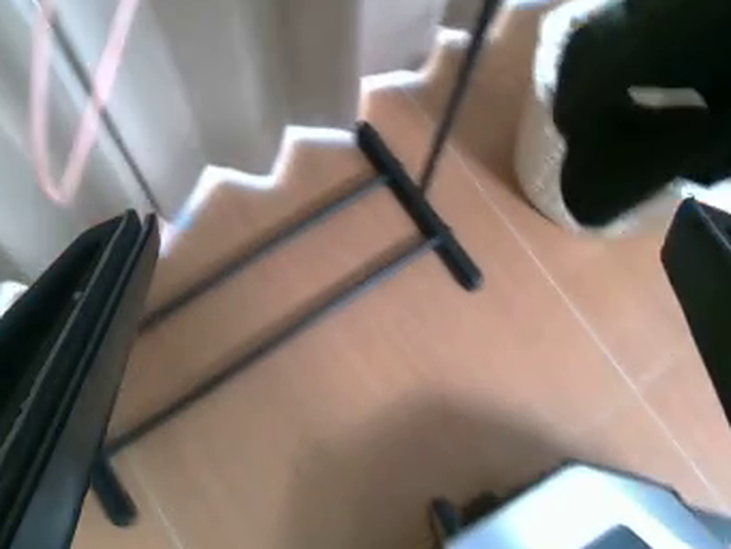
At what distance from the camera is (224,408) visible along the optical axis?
1245mm

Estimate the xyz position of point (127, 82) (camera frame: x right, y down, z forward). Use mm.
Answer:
(-316, -255, 919)

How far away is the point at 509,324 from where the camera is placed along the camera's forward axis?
131.8cm

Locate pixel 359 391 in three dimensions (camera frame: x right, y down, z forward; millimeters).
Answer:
(-13, 208, 1268)

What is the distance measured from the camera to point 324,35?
1.110 m

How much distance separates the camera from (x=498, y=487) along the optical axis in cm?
122.7

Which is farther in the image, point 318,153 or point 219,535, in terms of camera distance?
point 318,153

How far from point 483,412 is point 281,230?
1.653ft

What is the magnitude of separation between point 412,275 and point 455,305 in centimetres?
9.8

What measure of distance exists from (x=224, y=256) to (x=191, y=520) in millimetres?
472

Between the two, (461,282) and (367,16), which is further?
(461,282)

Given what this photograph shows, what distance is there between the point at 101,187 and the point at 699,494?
1131 mm

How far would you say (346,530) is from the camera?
1.197m

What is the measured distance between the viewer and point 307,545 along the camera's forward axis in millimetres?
1186

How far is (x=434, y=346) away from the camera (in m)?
1.299

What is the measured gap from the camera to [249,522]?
1193 millimetres

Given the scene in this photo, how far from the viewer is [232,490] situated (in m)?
1.206

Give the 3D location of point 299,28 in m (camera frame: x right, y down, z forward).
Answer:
(-0.105, -0.387, 1.091)

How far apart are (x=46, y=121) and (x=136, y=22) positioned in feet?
0.561

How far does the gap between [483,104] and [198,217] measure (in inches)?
24.77
